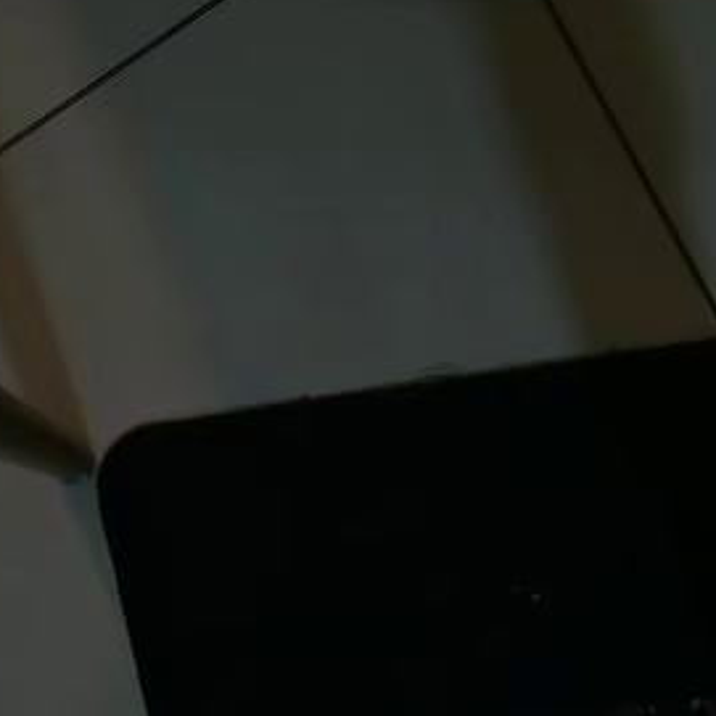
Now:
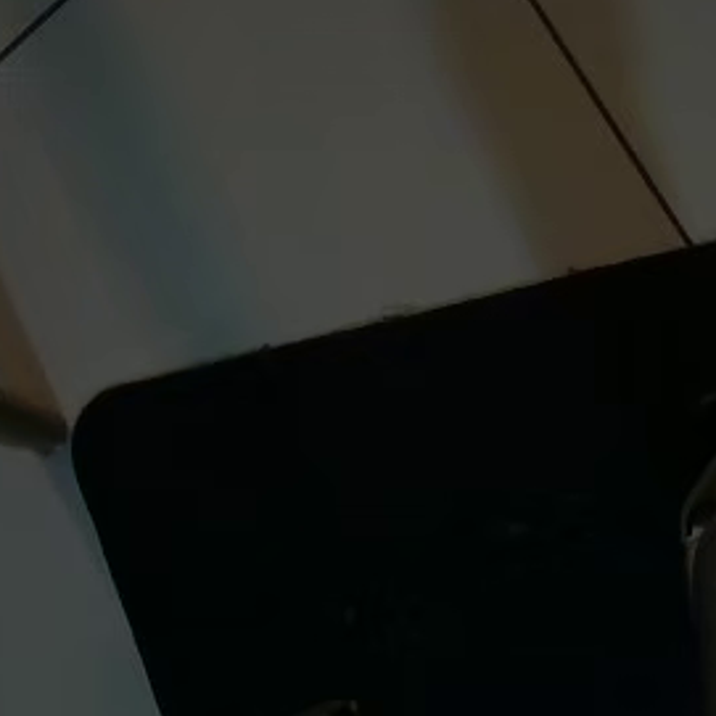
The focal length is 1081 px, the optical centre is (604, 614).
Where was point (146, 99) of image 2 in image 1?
[213, 151]
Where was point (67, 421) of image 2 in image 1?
[95, 454]
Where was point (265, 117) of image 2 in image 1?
[328, 178]
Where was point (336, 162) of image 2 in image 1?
[394, 227]
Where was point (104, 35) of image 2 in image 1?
[179, 88]
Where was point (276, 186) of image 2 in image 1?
[331, 244]
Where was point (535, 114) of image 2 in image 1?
[590, 199]
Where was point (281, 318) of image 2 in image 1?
[323, 371]
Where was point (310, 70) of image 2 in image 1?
[377, 138]
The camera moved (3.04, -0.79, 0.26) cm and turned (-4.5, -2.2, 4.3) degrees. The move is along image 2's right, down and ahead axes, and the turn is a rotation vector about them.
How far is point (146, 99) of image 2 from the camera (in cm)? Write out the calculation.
Same point in image 1: (213, 151)
Lens distortion: small
Corrected for the turn = (213, 151) rotated by (4.5, 2.2, -4.3) degrees = (209, 85)
Disparity in x = 209 − 146 = 63 px
Pixels from centre = 209 − 604 = -395 px
Depth = (focal length × move right − pixels from centre × move ahead) ÷ disparity = (1081 × 3.04 − (-395) × 0.26) ÷ 63 = (3286.24 − (-102.7)) ÷ 63 = 3388.94 ÷ 63 = 53.8 cm
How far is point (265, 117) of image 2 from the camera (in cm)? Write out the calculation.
Same point in image 1: (328, 178)
Lens distortion: small
Corrected for the turn = (328, 178) rotated by (4.5, 2.2, -4.3) degrees = (327, 102)
Disparity in x = 327 − 265 = 62 px
Pixels from centre = 327 − 604 = -277 px
Depth = (focal length × move right − pixels from centre × move ahead) ÷ disparity = (1081 × 3.04 − (-277) × 0.26) ÷ 62 = (3286.24 − (-72.02)) ÷ 62 = 3358.26 ÷ 62 = 54.2 cm
